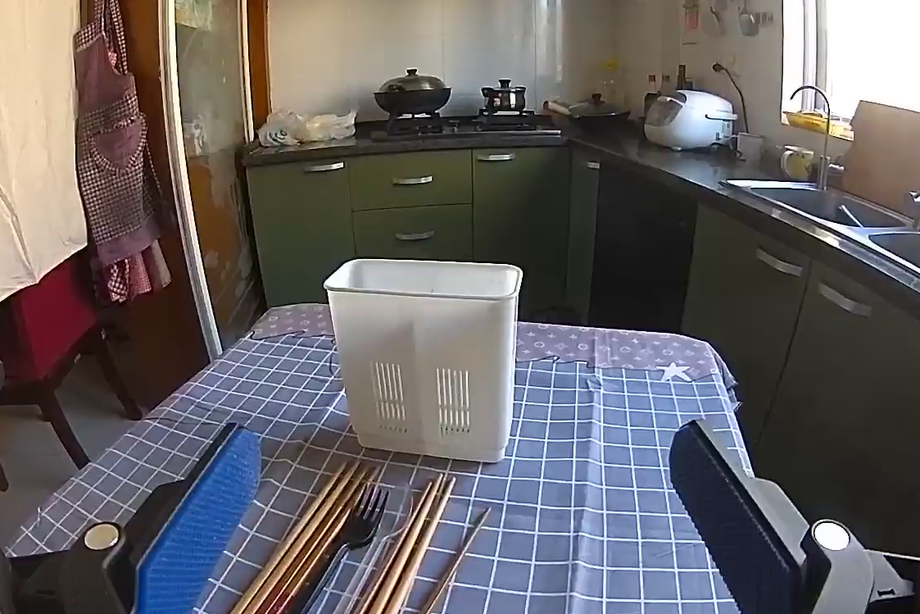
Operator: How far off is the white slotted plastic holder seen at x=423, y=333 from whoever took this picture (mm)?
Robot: 361 mm
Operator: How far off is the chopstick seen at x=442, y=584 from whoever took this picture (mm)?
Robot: 294 mm
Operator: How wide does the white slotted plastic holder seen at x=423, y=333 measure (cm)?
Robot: 13.5 cm
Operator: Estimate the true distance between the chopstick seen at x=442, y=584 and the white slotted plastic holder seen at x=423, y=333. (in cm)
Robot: 17.8 cm
